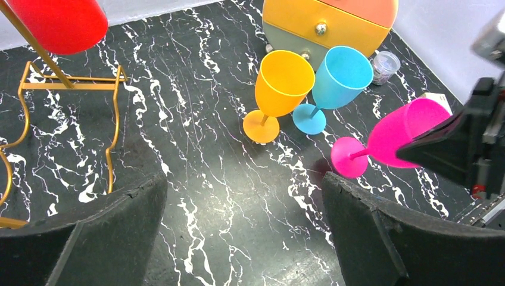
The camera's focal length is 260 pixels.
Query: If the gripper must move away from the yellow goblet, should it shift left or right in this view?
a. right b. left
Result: b
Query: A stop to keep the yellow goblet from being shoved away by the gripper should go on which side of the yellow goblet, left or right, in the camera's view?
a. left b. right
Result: b
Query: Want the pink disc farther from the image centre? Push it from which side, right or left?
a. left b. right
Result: a
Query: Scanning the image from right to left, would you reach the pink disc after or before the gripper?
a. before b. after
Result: a
